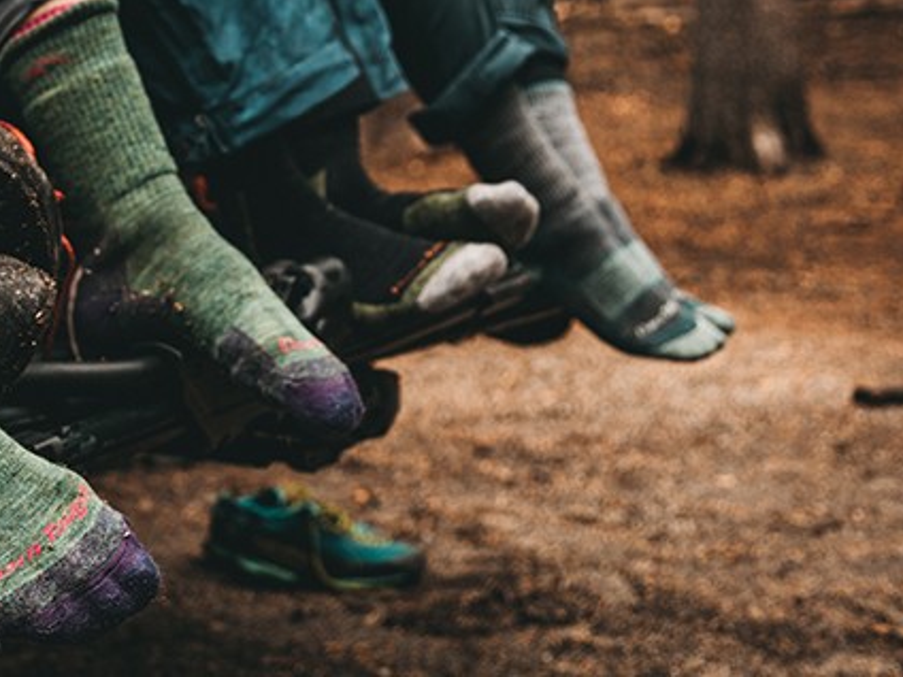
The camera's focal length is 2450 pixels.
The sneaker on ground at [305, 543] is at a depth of 248.9 centimeters.
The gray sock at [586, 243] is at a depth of 216.2 centimeters.
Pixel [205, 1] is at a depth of 188.1 centimeters.
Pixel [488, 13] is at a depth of 217.8 centimeters.
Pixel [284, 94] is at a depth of 187.5 centimeters.
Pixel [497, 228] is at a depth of 193.5 centimeters.
